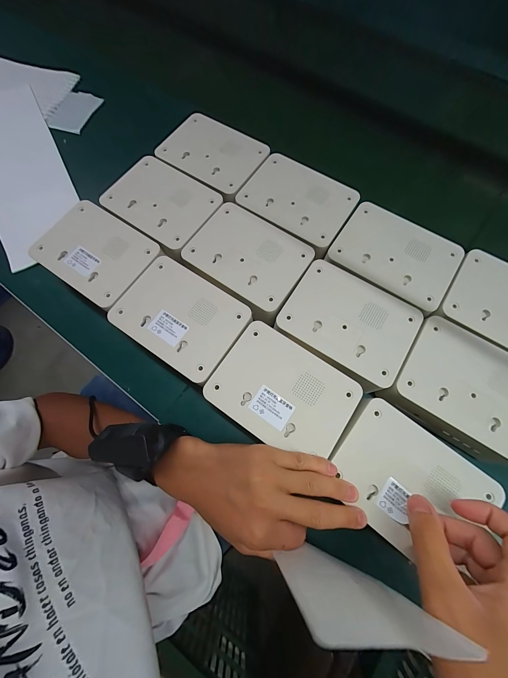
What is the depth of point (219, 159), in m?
0.34
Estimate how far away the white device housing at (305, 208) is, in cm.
31.4
